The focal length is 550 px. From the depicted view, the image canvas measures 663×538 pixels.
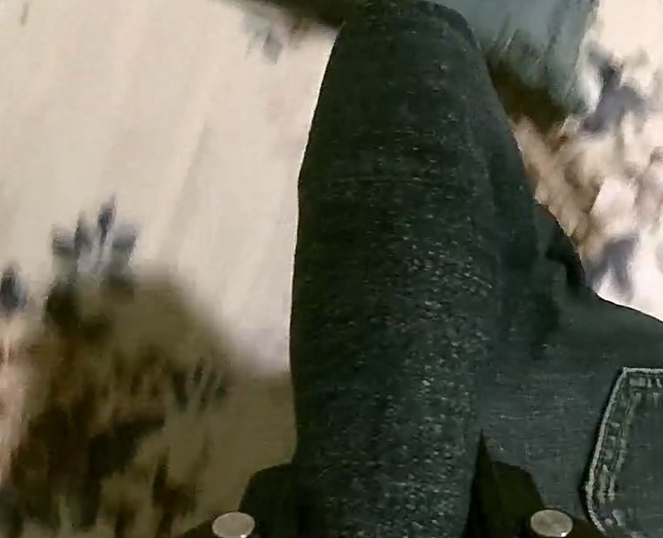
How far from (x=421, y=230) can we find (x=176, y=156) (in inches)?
9.10

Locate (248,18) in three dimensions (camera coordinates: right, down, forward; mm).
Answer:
(-60, -171, 341)

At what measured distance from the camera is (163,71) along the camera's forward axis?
0.314 metres

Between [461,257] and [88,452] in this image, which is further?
[88,452]

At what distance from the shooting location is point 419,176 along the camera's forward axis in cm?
12.2

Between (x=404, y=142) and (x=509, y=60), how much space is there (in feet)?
0.965

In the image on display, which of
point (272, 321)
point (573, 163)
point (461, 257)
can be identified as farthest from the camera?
point (573, 163)

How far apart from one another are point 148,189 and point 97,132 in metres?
0.049

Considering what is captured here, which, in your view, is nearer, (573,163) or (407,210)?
(407,210)

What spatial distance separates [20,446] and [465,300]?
0.821 ft

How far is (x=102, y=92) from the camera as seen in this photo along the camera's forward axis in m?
0.300

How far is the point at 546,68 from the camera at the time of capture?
14.94 inches

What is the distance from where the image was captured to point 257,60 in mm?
337

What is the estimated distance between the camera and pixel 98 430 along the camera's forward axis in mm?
263

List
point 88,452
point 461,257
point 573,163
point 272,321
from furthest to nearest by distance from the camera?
1. point 573,163
2. point 272,321
3. point 88,452
4. point 461,257

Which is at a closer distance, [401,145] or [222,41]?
[401,145]

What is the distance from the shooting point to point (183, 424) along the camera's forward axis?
0.920 ft

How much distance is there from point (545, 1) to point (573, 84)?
0.286 feet

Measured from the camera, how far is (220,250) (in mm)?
313

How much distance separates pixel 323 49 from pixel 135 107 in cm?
13.5

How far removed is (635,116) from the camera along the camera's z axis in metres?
0.474

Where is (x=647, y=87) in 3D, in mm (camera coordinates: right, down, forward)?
(344, -205, 504)

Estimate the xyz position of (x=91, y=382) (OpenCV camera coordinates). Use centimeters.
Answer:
(-13.0, 5.9, 26.8)
